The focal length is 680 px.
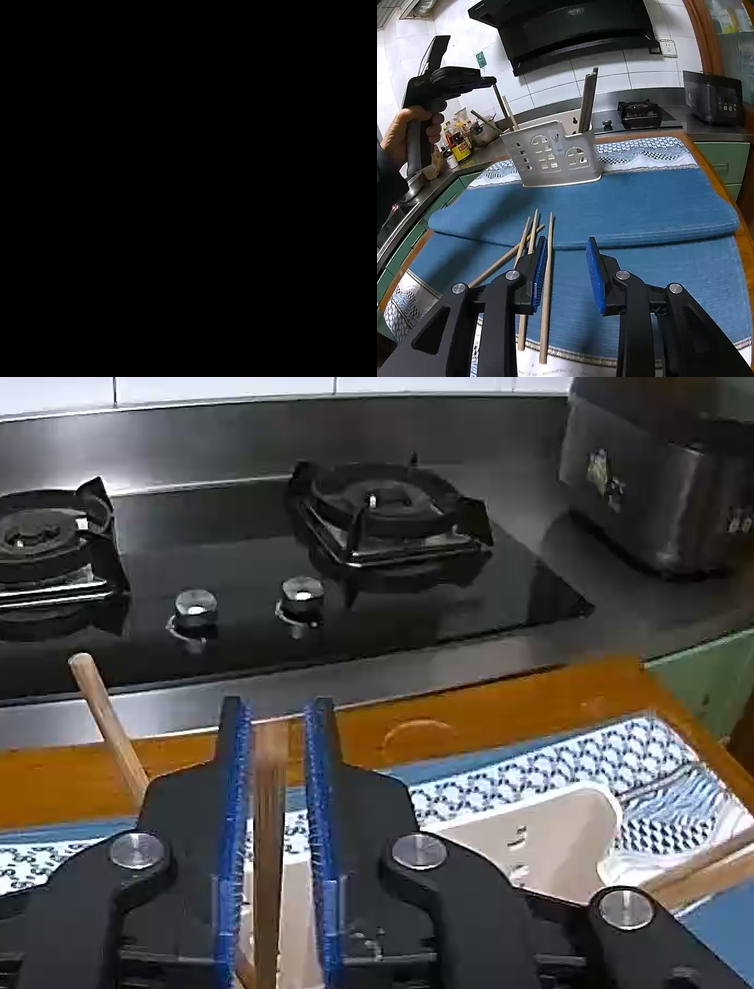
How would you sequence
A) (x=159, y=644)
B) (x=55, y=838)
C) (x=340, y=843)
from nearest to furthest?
(x=340, y=843) < (x=55, y=838) < (x=159, y=644)

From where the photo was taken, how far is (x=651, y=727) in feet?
1.737

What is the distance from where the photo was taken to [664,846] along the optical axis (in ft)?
1.447

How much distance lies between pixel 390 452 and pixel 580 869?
852 millimetres

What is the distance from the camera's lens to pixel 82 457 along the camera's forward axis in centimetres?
83.0

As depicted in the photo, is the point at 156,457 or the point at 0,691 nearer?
the point at 0,691

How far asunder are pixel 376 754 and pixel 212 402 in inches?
23.93

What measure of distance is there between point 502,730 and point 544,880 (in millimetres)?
241

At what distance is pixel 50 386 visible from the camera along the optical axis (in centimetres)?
77.3

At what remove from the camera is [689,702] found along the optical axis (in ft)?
2.761

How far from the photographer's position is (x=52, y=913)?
0.226 feet

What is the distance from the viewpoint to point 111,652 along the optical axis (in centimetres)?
59.4

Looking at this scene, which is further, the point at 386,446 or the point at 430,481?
the point at 386,446

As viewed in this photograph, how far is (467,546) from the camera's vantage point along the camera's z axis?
2.667ft

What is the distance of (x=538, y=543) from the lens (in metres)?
0.872

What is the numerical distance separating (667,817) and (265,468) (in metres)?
0.746

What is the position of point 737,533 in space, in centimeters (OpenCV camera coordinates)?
(47.6, -17.0, 77.9)

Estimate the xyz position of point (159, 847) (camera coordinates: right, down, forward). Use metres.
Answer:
(-0.027, 0.022, 0.082)

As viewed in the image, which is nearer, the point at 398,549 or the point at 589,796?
the point at 589,796

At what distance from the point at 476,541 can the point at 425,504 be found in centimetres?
7.8

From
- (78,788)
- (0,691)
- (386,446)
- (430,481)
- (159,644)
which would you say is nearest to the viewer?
(78,788)

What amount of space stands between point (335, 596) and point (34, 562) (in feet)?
1.050

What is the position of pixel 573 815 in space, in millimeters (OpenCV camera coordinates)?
(88, 61, 291)
